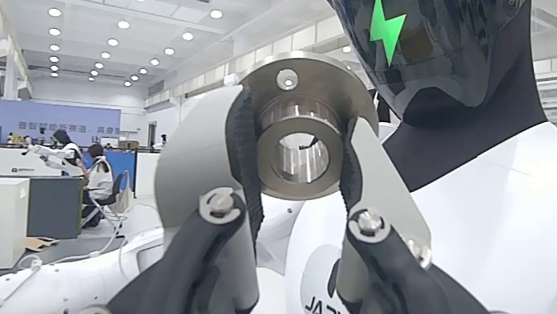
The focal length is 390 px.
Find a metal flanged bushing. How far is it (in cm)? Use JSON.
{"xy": [306, 102], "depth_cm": 13.1}
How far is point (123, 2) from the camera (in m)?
7.09
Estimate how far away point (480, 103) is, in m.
0.33
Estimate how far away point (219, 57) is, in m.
8.05
